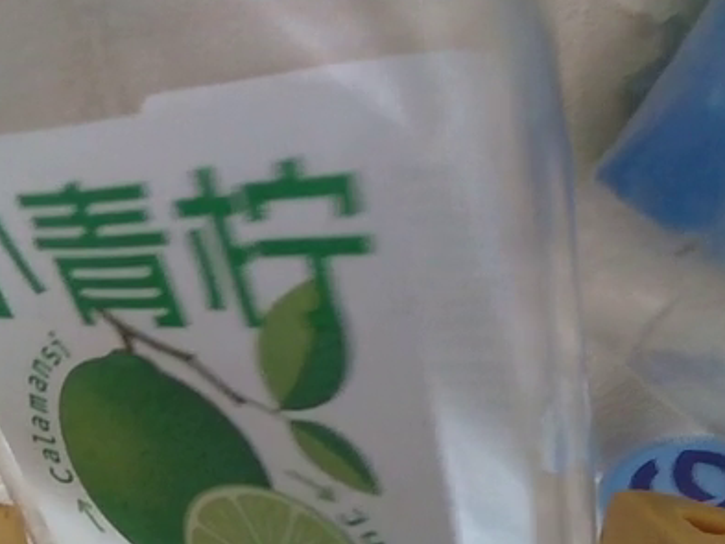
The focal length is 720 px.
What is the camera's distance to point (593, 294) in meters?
0.132

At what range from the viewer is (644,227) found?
12.9 cm

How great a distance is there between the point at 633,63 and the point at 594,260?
0.033 meters

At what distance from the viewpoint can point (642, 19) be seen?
11.6cm

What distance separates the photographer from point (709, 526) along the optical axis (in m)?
0.084

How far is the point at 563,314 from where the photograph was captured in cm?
13.0

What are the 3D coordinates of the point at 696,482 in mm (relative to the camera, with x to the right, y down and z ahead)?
(57, 36, 128)

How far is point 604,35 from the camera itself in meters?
0.115

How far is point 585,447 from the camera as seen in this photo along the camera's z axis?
5.54 inches

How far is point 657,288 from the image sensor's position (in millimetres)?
135

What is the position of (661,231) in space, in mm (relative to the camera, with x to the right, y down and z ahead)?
(52, -7, 130)
